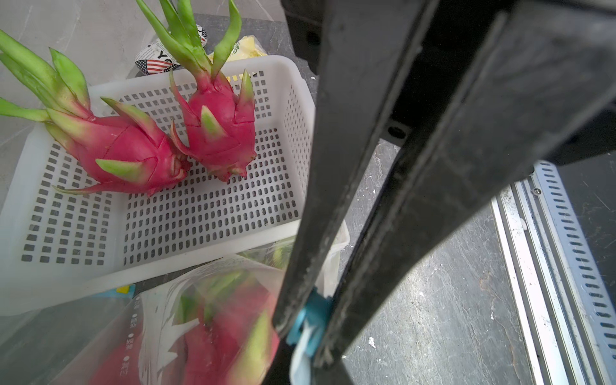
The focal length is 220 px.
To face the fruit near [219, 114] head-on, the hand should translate 4.5 in left and 1.5 in up.
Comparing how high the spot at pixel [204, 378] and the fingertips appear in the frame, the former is lower.
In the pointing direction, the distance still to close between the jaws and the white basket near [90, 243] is 6.2 in.
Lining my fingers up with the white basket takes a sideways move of 11.2 in left.
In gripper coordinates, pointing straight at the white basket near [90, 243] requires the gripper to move down.
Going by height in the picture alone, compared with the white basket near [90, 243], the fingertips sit lower.
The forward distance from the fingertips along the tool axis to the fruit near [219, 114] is 9.0 in.
